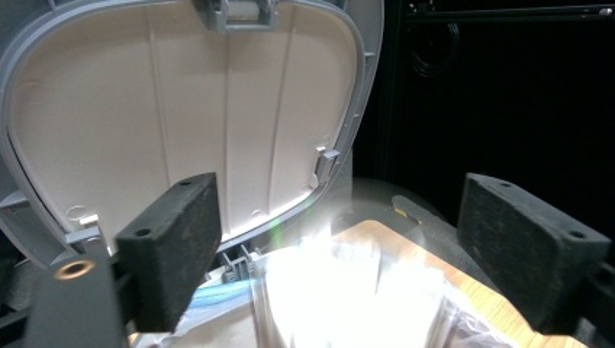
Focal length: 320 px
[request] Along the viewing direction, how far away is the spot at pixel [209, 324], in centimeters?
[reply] 20.7 cm
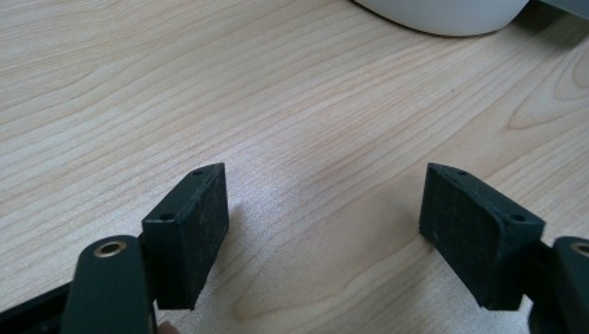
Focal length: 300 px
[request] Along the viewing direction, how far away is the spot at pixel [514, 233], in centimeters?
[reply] 6.1 cm
